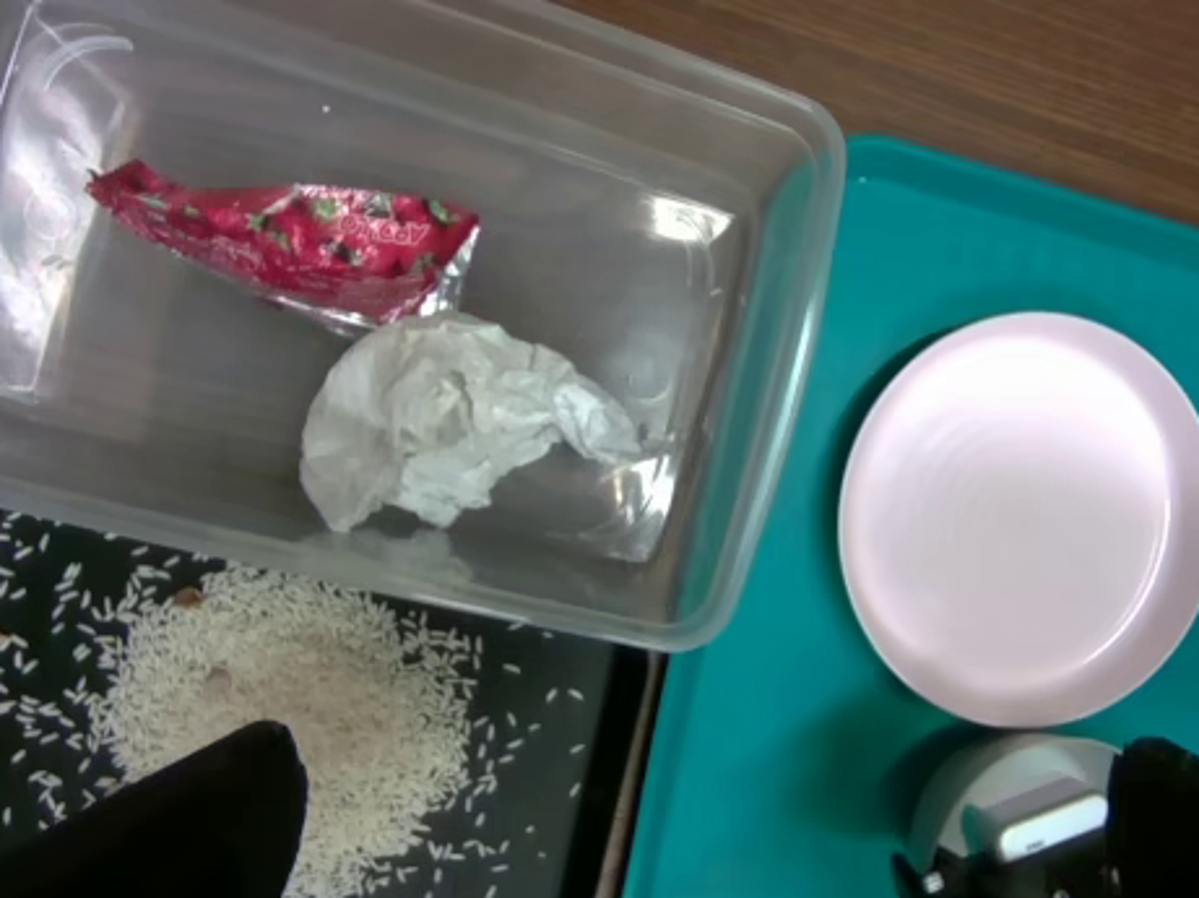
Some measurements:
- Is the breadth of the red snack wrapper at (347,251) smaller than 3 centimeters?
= nope
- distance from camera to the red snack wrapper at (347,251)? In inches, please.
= 12.8
